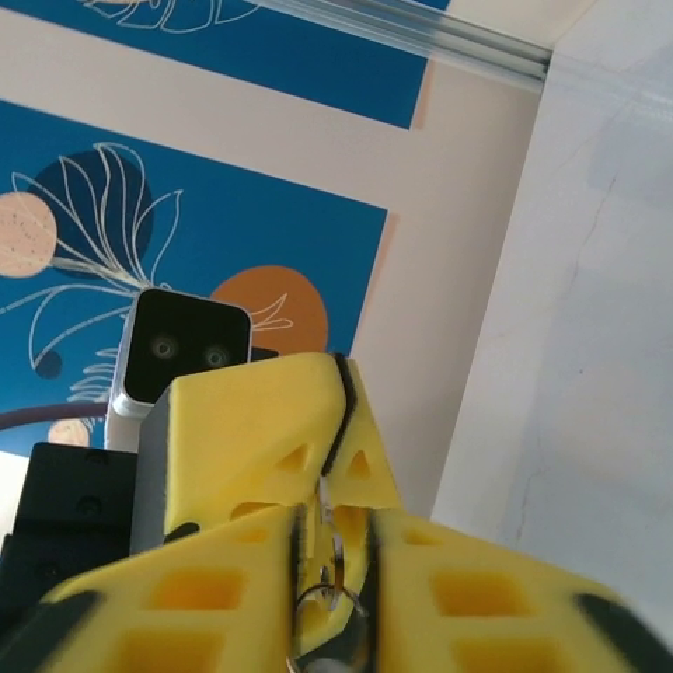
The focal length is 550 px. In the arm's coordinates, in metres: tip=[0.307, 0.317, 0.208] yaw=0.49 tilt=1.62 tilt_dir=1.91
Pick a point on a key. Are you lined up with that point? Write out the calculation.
Key: pixel (337, 558)
Where the gripper would land if lowered vertically: (335, 534)
Error right in the image ≈ -0.010 m
Error up in the image ≈ 0.007 m, after correcting for the viewing angle (in raw pixels, the point is below the landing spot)
Image right, in the arm's axes = (cos(yaw), sin(yaw)) = (cos(0.49), sin(0.49)) = (0.882, 0.471)
Image up, in the arm's axes = (-sin(yaw), cos(yaw)) = (-0.471, 0.882)
Move = error right · image right + error up · image up = -0.010 · (0.882, 0.471) + 0.007 · (-0.471, 0.882) = (-0.012, 0.001) m
New position = tip + move = (0.307, 0.317) + (-0.012, 0.001) = (0.295, 0.318) m
Distance to move = √((-0.012)² + 0.001²) = 0.012 m
Lined up (within 0.02 m)? 0.012 < 0.02, so yes
